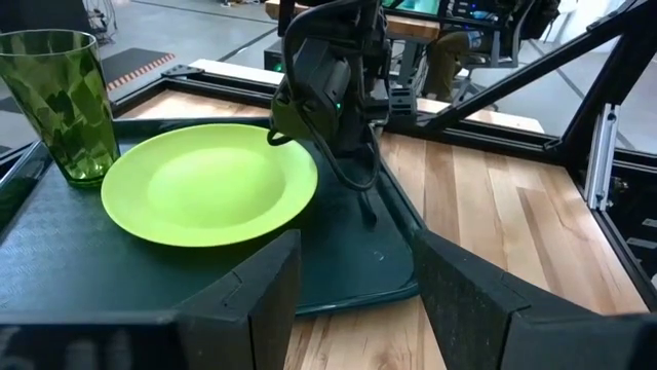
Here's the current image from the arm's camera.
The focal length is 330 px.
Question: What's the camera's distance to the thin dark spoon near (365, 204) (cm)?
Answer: Approximately 41.7 cm

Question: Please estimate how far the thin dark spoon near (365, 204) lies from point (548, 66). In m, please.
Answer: Approximately 0.334 m

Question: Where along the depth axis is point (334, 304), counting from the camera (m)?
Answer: Approximately 0.281 m

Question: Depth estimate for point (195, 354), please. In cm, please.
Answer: Approximately 3.7 cm

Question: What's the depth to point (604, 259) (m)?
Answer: Approximately 0.381 m

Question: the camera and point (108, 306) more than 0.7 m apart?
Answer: No

